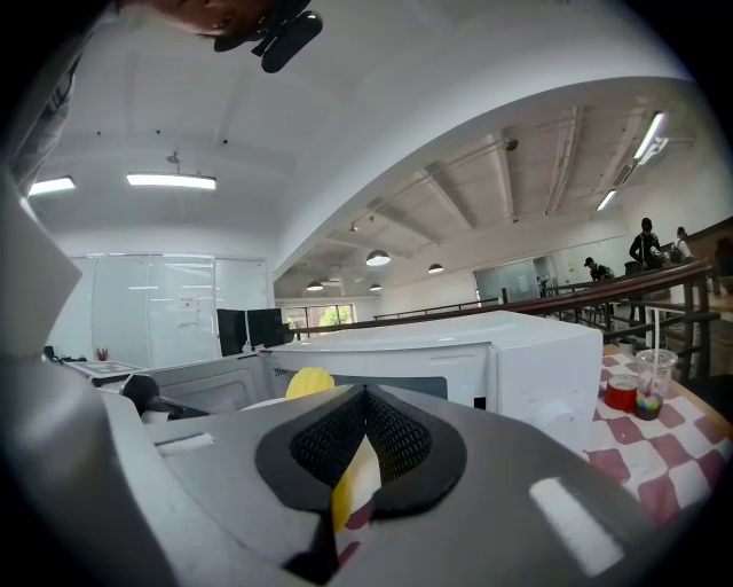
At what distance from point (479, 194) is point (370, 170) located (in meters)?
3.401

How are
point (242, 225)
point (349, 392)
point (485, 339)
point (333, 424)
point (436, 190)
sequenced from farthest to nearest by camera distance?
1. point (436, 190)
2. point (242, 225)
3. point (485, 339)
4. point (349, 392)
5. point (333, 424)

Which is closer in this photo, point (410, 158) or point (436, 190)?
point (410, 158)

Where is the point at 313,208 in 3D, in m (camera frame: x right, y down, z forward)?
(-0.694, -1.122, 2.012)

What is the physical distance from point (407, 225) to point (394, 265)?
1.604 metres

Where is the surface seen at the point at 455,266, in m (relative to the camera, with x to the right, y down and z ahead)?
(2.526, -0.857, 4.658)

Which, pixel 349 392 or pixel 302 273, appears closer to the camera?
pixel 349 392

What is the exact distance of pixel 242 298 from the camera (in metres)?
2.576

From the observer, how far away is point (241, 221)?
2.615 m

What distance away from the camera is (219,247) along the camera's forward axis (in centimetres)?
236.1

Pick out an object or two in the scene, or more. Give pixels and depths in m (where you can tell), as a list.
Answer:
- corn (307,382): 0.142 m
- clear cup (653,384)

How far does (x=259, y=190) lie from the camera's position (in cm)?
256.5

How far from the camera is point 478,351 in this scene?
141 mm

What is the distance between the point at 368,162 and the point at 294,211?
1.522 metres

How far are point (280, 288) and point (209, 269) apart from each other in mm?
2155

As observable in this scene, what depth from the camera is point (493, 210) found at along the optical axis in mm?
3672

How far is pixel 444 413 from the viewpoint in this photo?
7.0 centimetres

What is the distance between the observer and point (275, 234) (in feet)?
9.960
